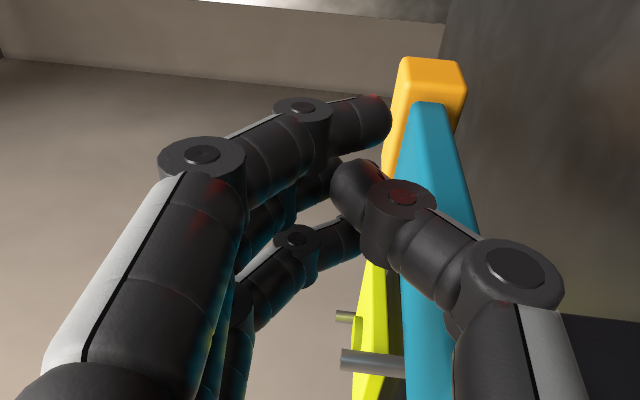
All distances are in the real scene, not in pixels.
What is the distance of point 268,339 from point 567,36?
871 mm

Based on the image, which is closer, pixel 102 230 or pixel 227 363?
pixel 227 363

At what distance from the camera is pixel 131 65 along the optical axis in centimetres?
221.7

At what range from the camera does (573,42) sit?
220mm

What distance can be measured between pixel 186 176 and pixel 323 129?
0.133 feet

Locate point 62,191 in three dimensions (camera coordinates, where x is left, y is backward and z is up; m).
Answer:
(0.871, -1.330, 0.029)

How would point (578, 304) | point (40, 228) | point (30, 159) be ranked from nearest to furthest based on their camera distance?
point (578, 304), point (40, 228), point (30, 159)

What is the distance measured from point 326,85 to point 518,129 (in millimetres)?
1987

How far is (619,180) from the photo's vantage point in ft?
0.565

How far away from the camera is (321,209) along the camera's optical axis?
1346 mm

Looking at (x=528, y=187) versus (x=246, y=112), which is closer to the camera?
(x=528, y=187)

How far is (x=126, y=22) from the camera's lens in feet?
6.815

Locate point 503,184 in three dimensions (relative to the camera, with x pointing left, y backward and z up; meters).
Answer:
(-0.136, -0.292, 0.012)

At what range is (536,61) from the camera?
0.859 ft

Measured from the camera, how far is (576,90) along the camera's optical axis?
0.696 ft

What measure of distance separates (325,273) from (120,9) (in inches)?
72.55

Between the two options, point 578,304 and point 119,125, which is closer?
point 578,304

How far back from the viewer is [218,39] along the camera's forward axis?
2083mm

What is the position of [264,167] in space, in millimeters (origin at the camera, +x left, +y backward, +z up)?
(12, -85, 7)

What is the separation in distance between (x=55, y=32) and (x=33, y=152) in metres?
1.035

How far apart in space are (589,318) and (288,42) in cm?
212.9

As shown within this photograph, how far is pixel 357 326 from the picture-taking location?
0.390 m

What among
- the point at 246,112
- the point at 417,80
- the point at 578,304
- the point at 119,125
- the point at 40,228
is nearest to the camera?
the point at 578,304
